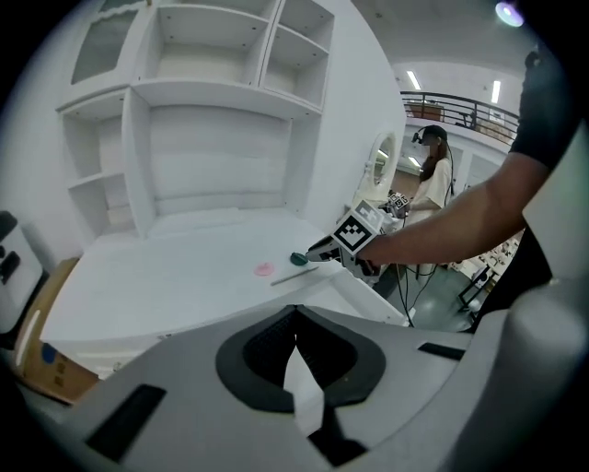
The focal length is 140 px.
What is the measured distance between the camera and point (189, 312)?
21.4 centimetres

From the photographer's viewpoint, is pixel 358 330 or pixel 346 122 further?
pixel 346 122

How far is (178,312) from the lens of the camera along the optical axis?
206 mm

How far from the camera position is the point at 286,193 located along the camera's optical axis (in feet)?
2.687

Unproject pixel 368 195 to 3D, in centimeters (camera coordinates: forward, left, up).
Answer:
(133.6, -79.0, 43.2)

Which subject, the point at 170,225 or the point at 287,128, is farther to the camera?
the point at 287,128

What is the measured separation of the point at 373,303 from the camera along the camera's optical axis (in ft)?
1.328

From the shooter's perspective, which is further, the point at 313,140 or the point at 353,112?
the point at 353,112

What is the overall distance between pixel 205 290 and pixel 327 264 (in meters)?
0.342

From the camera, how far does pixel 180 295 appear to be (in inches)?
9.48

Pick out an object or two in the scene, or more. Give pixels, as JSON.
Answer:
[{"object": "person", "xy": [433, 176]}]

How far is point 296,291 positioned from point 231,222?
0.416m

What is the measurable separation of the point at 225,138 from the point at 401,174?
21.283 feet

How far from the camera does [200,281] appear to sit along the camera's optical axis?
0.286 meters

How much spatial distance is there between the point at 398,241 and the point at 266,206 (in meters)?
0.727

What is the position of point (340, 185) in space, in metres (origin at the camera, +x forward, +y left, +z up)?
(1.136, -0.411, 0.444)

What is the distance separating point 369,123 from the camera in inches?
37.78

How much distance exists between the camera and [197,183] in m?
0.568
